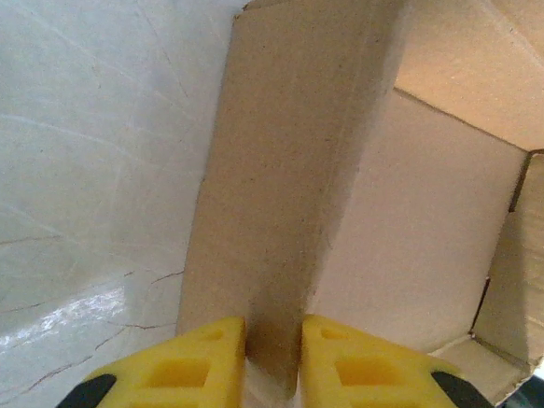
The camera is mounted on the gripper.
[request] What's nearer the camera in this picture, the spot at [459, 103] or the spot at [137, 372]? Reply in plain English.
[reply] The spot at [137, 372] is nearer the lens.
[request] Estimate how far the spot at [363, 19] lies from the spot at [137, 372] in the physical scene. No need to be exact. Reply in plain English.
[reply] Straight line: 78 mm.
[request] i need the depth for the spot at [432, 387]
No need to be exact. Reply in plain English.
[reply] It's about 60 mm away.
